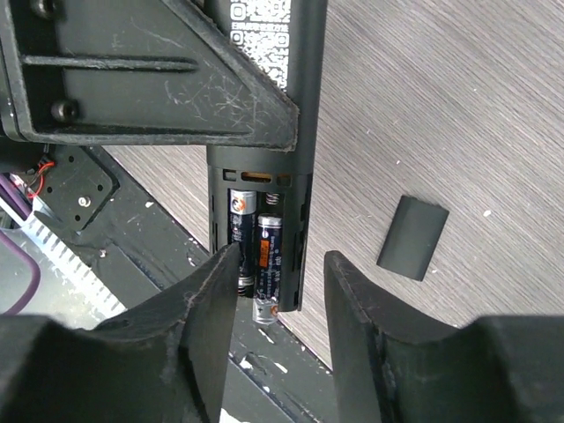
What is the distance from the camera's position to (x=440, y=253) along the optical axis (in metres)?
0.309

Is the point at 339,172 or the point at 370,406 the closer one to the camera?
the point at 370,406

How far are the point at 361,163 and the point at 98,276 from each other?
0.277 meters

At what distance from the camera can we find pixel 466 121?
293 mm

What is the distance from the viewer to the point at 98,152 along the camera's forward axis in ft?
1.201

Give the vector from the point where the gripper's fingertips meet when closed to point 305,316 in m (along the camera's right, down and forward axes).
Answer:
(0.022, 0.077, 0.192)

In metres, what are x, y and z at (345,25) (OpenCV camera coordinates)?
(0.051, -0.149, 0.304)

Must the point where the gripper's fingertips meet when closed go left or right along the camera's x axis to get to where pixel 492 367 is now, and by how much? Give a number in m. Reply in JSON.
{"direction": "right", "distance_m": 0.019}

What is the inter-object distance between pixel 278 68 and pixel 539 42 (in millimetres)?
258

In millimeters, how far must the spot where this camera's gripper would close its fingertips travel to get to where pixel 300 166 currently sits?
37

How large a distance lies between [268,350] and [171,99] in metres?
0.285

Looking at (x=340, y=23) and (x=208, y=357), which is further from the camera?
(x=340, y=23)

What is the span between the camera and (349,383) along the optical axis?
0.084 metres

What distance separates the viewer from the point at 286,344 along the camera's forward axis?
34.8 cm

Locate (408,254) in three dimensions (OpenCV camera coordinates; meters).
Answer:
(0.103, 0.035, 0.308)

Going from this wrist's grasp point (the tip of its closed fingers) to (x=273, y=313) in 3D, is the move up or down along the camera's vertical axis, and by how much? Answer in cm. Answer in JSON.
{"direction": "down", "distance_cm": 2.4}

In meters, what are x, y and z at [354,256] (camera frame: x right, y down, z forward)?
(0.062, 0.038, 0.325)

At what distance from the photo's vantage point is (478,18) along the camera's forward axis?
0.282 m

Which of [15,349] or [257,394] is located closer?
[15,349]

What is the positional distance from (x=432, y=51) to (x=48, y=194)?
0.372 m

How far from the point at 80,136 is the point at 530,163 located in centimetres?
30.4

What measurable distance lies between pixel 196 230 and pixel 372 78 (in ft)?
0.664

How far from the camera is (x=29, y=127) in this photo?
0.374 feet

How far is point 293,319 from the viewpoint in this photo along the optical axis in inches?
13.54

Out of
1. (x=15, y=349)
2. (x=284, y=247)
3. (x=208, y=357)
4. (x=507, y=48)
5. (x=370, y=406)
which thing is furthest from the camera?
(x=507, y=48)

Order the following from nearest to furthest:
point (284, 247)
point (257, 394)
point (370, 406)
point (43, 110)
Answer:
point (370, 406), point (43, 110), point (284, 247), point (257, 394)

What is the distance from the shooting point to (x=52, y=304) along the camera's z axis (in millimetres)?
397
